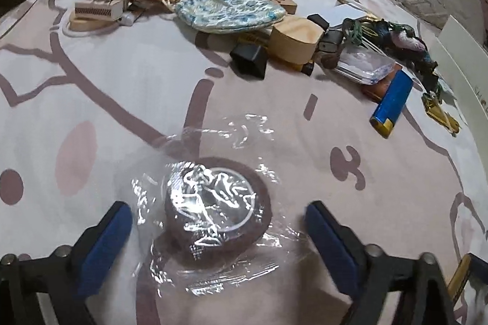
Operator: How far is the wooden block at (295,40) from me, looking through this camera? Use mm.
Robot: 167 mm
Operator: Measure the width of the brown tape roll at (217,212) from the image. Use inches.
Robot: 2.1 in
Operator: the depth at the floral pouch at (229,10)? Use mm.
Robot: 195 mm
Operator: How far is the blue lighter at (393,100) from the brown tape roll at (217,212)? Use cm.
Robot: 18.9 cm
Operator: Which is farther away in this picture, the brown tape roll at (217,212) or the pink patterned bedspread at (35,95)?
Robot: The pink patterned bedspread
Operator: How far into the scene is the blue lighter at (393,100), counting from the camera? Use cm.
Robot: 16.1 cm
